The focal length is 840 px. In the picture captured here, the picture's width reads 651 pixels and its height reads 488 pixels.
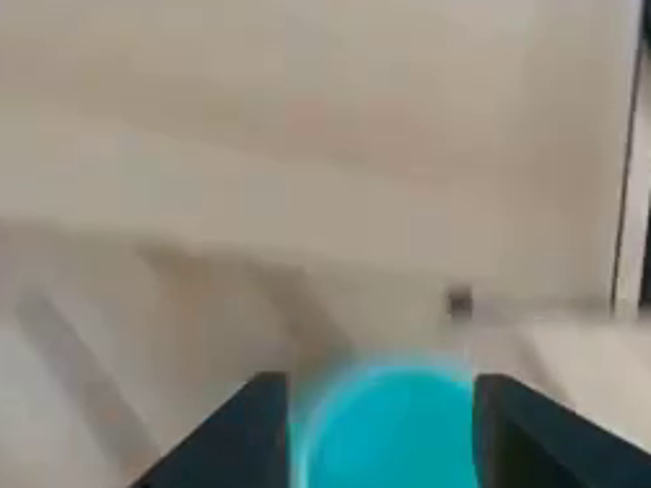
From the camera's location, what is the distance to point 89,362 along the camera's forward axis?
1.261 ft

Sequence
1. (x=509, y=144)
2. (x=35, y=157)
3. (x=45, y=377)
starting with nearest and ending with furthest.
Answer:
(x=35, y=157), (x=509, y=144), (x=45, y=377)

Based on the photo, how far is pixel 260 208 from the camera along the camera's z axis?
0.833 ft

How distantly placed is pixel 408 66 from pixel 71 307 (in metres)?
0.205

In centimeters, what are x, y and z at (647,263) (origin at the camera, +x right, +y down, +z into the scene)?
(9.7, 0.6, 25.5)

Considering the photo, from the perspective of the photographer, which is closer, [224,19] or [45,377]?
[224,19]

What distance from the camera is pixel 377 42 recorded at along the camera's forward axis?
0.264 meters

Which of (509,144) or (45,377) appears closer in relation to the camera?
(509,144)

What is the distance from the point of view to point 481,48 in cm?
26.9

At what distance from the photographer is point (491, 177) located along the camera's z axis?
0.869 feet

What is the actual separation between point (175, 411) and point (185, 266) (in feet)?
0.221

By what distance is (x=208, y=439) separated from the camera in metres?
0.082

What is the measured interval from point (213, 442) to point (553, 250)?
0.202m

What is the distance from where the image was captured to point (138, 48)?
0.829 ft

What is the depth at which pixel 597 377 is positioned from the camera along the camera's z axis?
420 mm

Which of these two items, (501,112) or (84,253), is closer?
(501,112)

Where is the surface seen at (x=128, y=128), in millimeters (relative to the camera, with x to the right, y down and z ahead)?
(-58, -34, 250)

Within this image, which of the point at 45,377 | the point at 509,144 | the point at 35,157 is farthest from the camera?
the point at 45,377

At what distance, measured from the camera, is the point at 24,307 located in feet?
1.253

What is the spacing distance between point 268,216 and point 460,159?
0.062 m

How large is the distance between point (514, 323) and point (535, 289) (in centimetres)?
15.8

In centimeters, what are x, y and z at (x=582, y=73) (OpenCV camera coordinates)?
(8.2, -5.4, 27.3)

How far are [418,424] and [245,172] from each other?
188 millimetres
